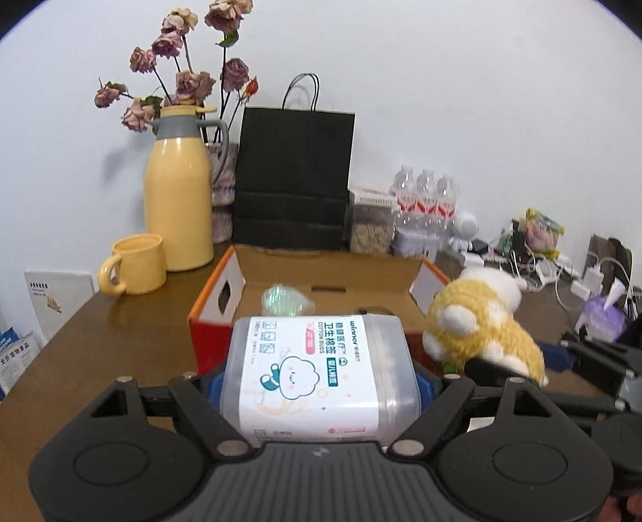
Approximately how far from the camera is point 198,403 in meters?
0.079

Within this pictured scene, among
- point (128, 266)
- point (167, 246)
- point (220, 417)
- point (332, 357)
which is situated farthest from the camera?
point (167, 246)

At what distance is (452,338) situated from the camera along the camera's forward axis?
179 mm

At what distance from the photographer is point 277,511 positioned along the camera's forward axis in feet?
0.136

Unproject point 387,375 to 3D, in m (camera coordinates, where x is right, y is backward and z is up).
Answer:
(0.026, -0.113, -0.034)

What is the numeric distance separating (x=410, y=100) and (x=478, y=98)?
218 millimetres

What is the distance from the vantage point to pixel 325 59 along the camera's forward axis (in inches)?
23.04

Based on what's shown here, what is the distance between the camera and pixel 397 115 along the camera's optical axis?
659 mm

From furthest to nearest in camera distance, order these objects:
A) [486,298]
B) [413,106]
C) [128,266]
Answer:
[413,106] > [128,266] > [486,298]

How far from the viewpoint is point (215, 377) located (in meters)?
0.119

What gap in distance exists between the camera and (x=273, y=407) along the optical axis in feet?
0.338

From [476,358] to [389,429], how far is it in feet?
0.320

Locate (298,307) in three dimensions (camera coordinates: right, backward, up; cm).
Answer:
(-2.7, -35.0, -2.0)

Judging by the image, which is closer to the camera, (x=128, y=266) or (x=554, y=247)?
(x=128, y=266)

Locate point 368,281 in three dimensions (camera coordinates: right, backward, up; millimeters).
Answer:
(79, -503, 15)

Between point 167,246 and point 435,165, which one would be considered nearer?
point 167,246

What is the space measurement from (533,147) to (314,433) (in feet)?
3.373

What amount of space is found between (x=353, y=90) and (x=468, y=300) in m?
0.680

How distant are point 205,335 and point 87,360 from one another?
183 millimetres

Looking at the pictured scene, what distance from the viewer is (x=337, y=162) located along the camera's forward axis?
23.89 inches

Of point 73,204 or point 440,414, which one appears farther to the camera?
point 73,204

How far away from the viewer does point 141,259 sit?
0.409 metres

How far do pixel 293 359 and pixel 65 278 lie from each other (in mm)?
1117
